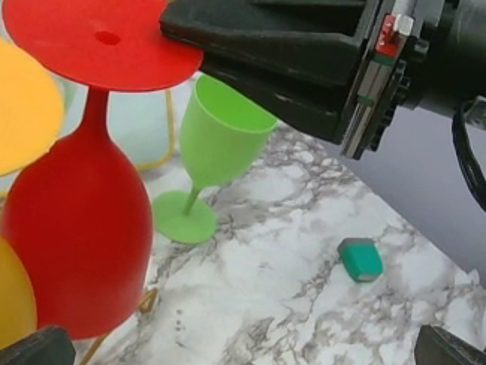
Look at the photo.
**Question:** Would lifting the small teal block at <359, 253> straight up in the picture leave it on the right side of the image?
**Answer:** yes

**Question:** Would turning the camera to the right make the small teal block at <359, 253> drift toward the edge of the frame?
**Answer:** no

